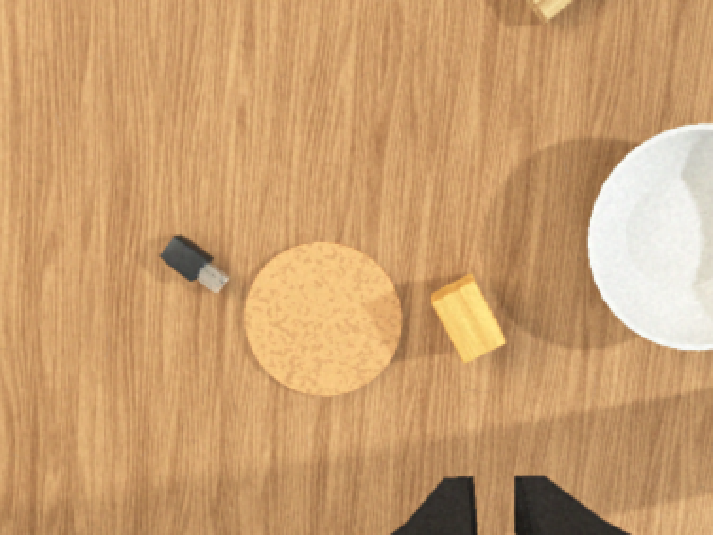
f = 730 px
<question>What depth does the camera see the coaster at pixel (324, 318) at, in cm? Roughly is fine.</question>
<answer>Approx. 45 cm</answer>
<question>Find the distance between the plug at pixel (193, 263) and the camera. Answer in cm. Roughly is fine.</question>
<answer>Approx. 44 cm</answer>
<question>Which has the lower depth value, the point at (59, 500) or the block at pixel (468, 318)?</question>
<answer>The block at pixel (468, 318)</answer>
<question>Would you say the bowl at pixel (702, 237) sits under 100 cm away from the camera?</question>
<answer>Yes</answer>
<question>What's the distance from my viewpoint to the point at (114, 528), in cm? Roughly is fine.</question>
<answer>Approx. 49 cm</answer>
